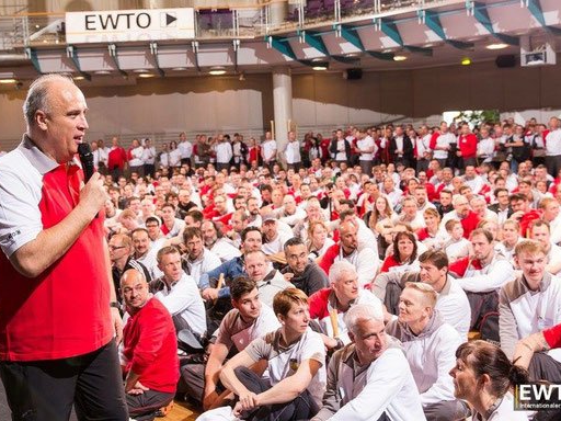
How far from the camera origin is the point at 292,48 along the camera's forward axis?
742 inches

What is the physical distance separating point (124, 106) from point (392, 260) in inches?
703

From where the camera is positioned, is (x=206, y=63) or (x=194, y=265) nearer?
(x=194, y=265)

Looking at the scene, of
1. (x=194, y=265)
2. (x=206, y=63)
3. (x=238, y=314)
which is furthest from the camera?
(x=206, y=63)

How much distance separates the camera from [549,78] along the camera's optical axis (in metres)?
20.3

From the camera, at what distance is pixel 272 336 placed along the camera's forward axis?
4445mm

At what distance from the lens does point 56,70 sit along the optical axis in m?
19.1

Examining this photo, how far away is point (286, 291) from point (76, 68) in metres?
16.3

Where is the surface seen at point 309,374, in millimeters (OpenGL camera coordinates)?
(152, -860, -4075)

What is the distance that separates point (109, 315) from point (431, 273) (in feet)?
10.5

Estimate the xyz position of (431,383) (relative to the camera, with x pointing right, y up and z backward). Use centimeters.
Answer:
(84, -97, -435)

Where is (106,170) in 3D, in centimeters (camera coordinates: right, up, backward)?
(-447, 103, -1997)

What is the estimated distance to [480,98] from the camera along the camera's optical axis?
21.9m

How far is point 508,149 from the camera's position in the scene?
50.7ft

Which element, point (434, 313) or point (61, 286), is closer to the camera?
point (61, 286)

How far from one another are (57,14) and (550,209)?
1477cm

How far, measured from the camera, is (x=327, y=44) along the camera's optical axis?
17.8 metres

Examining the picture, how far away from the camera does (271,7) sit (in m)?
18.7

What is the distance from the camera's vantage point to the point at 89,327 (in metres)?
2.11

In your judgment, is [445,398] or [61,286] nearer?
[61,286]

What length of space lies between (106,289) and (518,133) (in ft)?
46.4

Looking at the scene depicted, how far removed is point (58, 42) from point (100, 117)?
15.4 ft

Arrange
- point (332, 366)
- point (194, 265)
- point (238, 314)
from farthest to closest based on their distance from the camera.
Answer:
point (194, 265) > point (238, 314) > point (332, 366)
